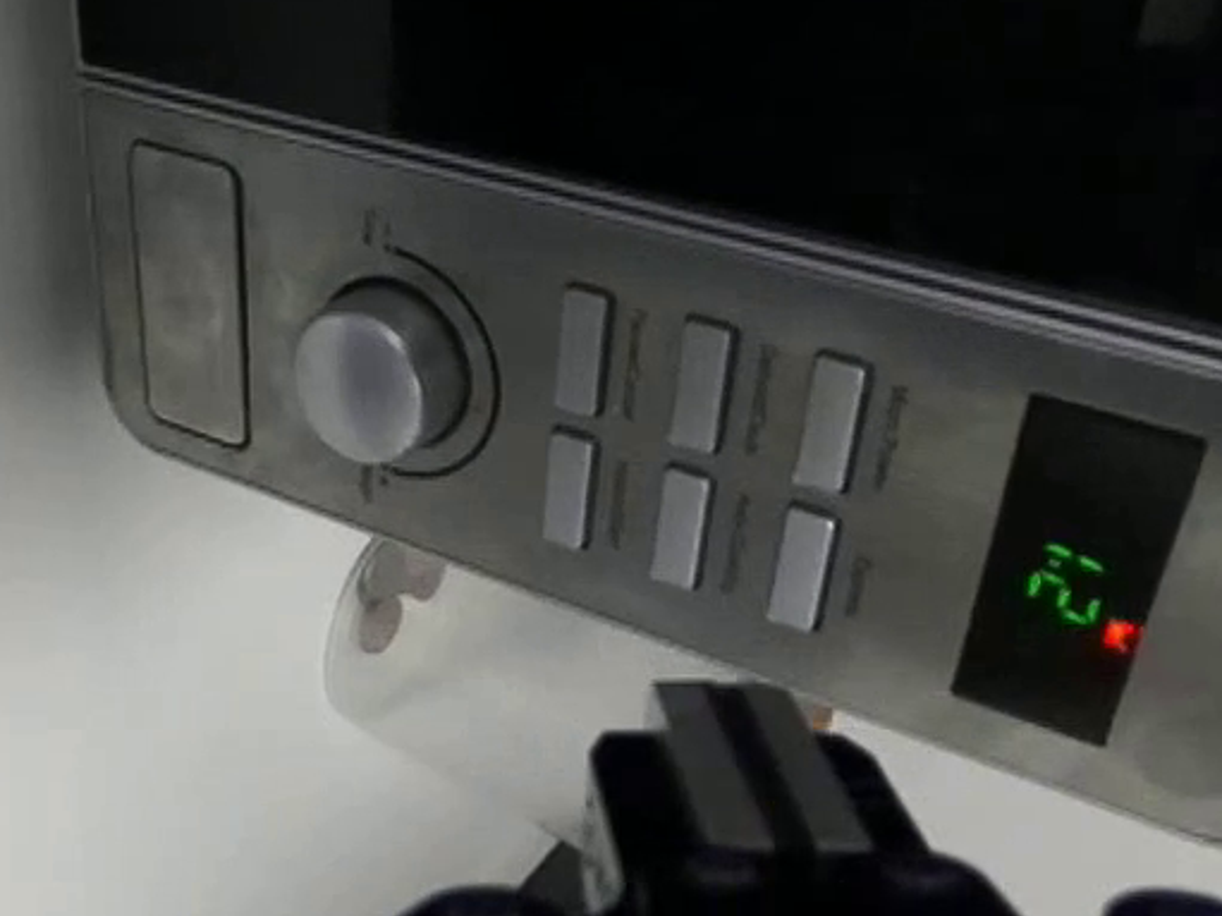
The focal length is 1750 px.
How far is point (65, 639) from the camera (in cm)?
38.0
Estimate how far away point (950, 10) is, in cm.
21.9
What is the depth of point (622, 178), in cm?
25.7
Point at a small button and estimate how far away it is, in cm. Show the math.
Pixel: (701, 364)
Edge pixels: (694, 449), (711, 321)
Size in the image = √((711 − 694)² + (449 − 321)²) = 129 px
Real size ≈ 2.0 cm
Depth = focal length × real size ÷ size in the image = 1750 × 2.0 ÷ 129 = 27.1 cm
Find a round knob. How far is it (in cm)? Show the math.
Pixel: (383, 376)
Edge pixels: (315, 433), (442, 319)
Size in the image = √((442 − 315)² + (433 − 319)²) = 171 px
Real size ≈ 3.0 cm
Depth = focal length × real size ÷ size in the image = 1750 × 3.0 ÷ 171 = 30.7 cm
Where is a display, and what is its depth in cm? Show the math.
Pixel: (1106, 467)
Edge pixels: (990, 543), (1157, 595)
Size in the image = √((1157 − 990)² + (595 − 543)²) = 175 px
Real size ≈ 2.3 cm
Depth = focal length × real size ÷ size in the image = 1750 × 2.3 ÷ 175 = 23.0 cm
